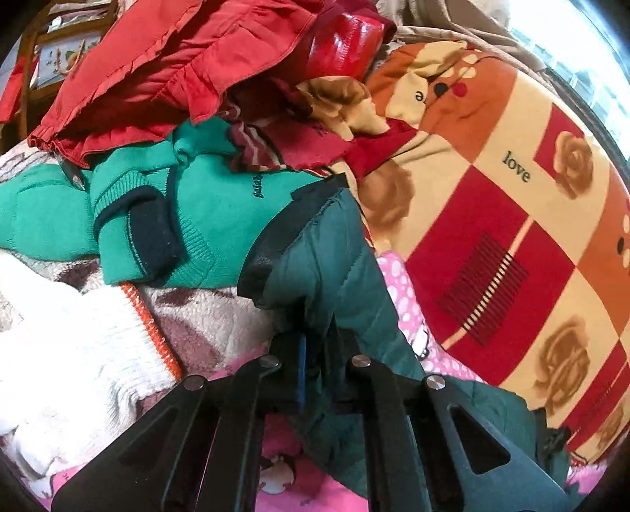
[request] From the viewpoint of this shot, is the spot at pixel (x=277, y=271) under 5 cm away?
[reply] No
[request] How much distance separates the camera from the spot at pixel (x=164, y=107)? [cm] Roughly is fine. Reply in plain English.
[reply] Measured from the camera, the spot at pixel (x=164, y=107) is 12 cm away.
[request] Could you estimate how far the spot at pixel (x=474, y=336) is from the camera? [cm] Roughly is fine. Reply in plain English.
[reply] The distance between the lens and the spot at pixel (x=474, y=336) is 29 cm.
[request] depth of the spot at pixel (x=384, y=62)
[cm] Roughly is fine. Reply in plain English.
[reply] Along the camera's viewing axis, the spot at pixel (x=384, y=62) is 30 cm out.
